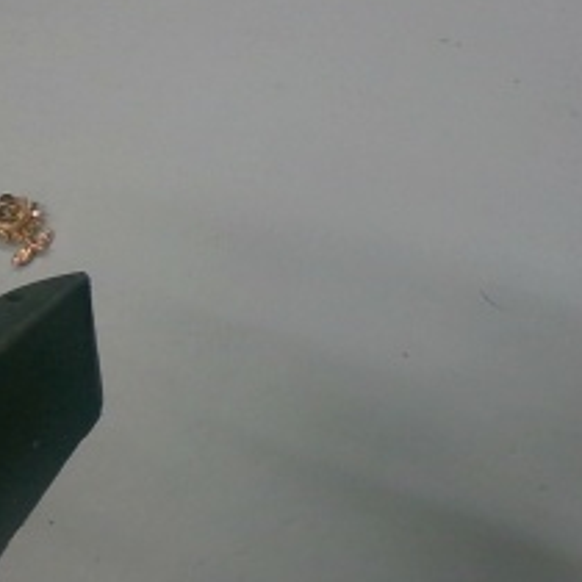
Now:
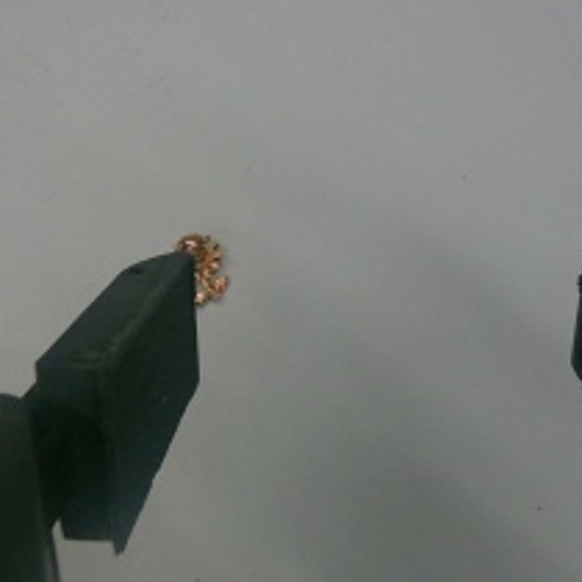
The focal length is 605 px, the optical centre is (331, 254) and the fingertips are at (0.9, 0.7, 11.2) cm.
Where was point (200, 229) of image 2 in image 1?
[16, 193]
